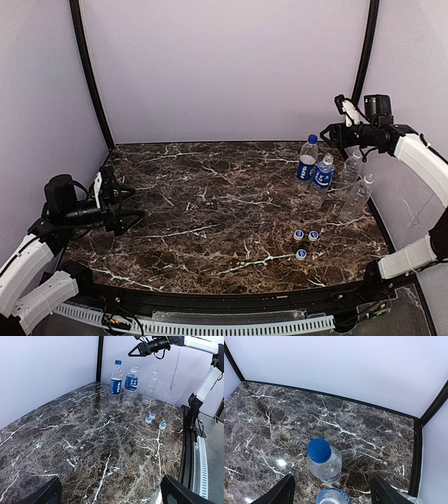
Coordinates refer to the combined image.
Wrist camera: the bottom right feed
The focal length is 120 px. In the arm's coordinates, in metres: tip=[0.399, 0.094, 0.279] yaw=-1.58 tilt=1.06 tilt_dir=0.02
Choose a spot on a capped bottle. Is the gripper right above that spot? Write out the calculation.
Capped bottle: at (325, 463)
Where the gripper would land: (337, 490)
Gap right in the picture ~ -0.012 m
Gap up in the picture ~ 0.030 m
Picture right, in the arm's axes = (cos(yaw), sin(yaw)) = (cos(-1.58), sin(-1.58)) = (-0.009, -1.000)
Picture up, in the arm's axes = (-sin(yaw), cos(yaw)) = (1.000, -0.009)
Move = gap right * picture right + gap up * picture up = -0.012 * (-0.009, -1.000) + 0.030 * (1.000, -0.009) = (0.030, 0.012) m
Target = tip + move = (0.399, 0.094) + (0.030, 0.012) = (0.429, 0.106) m
Length of the move = sqrt(0.030**2 + 0.012**2) = 0.032 m
Lined up (within 0.02 m)? 0.032 >= 0.02, so no
